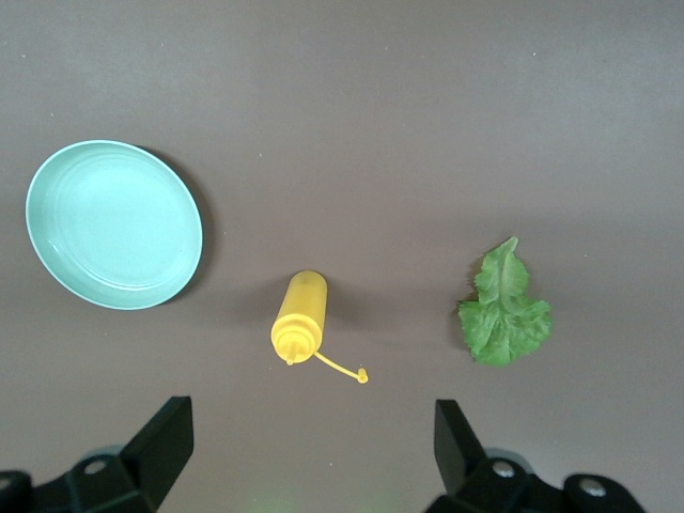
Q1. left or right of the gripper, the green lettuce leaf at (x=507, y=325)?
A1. From what I can see, right.

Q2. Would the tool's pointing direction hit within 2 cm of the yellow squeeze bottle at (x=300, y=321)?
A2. No

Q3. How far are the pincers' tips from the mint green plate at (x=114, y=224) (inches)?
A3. The mint green plate at (x=114, y=224) is 16.8 in away.

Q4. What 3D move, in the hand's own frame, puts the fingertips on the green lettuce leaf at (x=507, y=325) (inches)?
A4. Using the gripper's own axes, the move from the fingertips to the green lettuce leaf at (x=507, y=325) is 8.7 in right, 2.7 in down and 13.9 in forward.

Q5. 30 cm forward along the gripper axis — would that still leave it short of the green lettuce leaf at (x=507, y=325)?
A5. Yes

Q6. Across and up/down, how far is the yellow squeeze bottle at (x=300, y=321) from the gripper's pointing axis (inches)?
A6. The alignment correction needed for the yellow squeeze bottle at (x=300, y=321) in the gripper frame is 1.1 in left and 0.9 in down.

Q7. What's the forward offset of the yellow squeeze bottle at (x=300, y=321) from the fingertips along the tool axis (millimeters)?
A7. The yellow squeeze bottle at (x=300, y=321): 216 mm.

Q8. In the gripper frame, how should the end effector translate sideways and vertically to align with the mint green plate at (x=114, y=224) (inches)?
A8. The alignment correction needed for the mint green plate at (x=114, y=224) in the gripper's frame is 10.2 in left and 2.4 in up.

